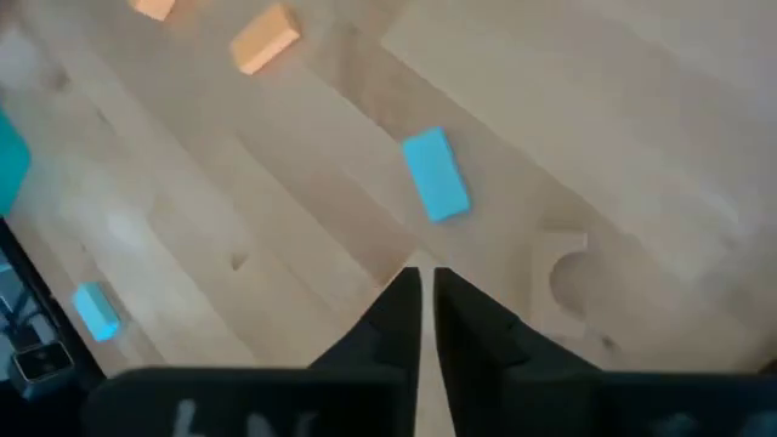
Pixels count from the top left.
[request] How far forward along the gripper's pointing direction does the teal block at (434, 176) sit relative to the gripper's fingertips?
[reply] 17.0 cm.
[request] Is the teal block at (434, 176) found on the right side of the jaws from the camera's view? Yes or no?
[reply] Yes.
